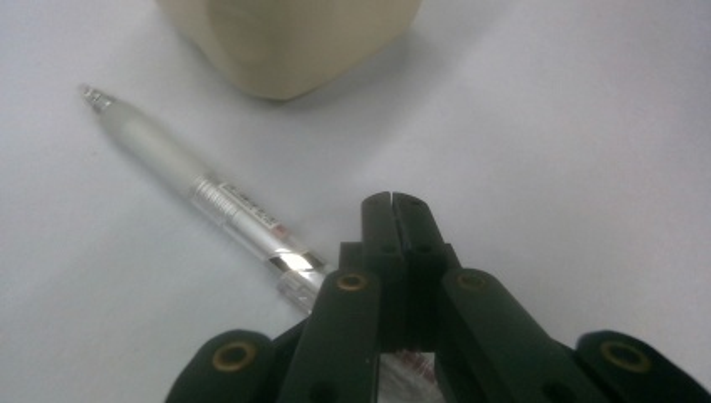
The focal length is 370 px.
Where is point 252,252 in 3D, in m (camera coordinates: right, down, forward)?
(-0.030, 0.015, 0.107)

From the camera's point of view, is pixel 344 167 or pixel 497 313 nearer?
pixel 497 313

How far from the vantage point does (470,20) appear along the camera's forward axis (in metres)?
0.158

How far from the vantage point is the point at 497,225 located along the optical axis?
12.1 cm

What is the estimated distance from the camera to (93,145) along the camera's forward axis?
0.113 meters

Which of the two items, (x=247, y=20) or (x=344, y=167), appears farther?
(x=344, y=167)

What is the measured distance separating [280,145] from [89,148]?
0.059 meters

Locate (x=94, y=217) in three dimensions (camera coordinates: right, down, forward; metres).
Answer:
(-0.076, 0.004, 0.105)

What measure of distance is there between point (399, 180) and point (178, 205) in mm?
70

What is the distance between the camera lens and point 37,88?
0.118 meters

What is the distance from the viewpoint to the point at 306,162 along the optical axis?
12.1cm

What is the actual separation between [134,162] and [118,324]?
4.9cm

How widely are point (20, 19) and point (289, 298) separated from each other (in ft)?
0.449

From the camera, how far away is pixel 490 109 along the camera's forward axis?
140 mm

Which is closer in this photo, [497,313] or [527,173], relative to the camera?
[497,313]

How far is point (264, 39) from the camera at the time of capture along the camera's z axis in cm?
9.5

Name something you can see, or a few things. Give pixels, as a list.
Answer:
- clear pen (208, 195)

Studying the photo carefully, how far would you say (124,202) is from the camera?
10.7 centimetres
